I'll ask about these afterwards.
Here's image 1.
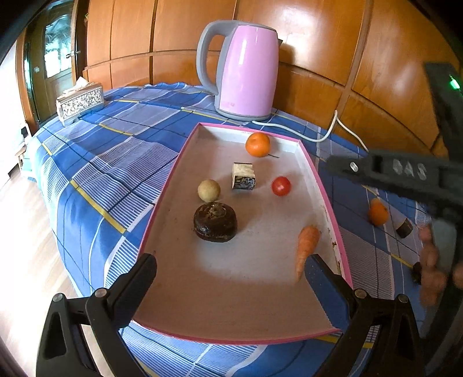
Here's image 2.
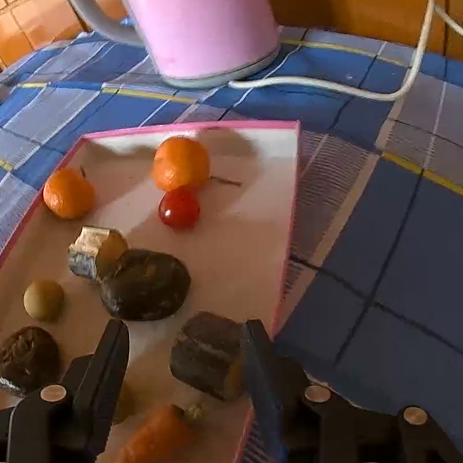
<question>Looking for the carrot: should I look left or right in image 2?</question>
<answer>left</answer>
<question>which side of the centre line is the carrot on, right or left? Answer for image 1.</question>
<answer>right</answer>
